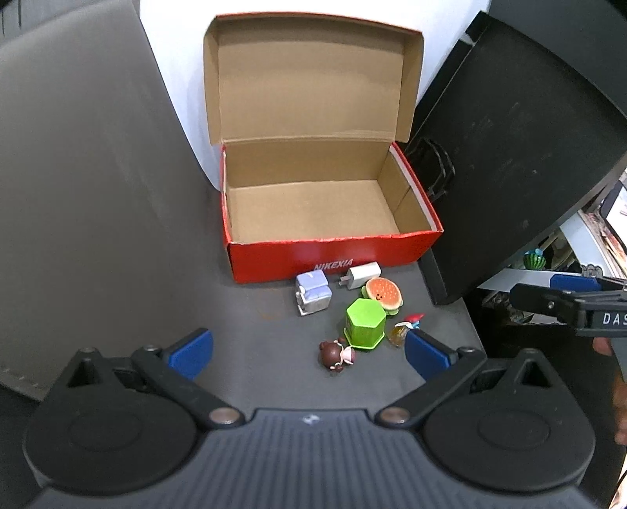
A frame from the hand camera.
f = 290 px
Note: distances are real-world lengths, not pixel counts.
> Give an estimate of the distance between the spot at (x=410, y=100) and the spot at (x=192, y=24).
368 mm.
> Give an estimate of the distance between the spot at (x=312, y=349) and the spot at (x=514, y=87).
505 mm.
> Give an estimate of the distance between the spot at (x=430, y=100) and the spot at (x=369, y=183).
215 mm.
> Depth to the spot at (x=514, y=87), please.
296 mm.
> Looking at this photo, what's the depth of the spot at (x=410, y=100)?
417 mm.
